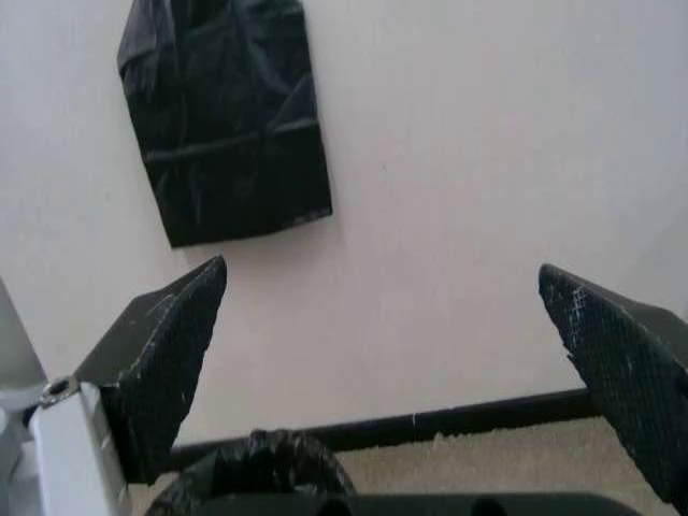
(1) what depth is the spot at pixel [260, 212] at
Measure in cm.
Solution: 56.3 centimeters.
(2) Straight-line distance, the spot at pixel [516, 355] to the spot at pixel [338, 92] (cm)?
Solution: 50.1 centimeters.
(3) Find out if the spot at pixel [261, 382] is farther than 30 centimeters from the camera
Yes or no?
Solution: Yes.
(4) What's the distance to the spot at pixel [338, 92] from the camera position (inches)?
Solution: 21.8 inches.
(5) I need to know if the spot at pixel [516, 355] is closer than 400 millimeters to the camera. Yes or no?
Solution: No.
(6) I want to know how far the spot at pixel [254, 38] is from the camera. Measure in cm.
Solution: 50.9 centimeters.
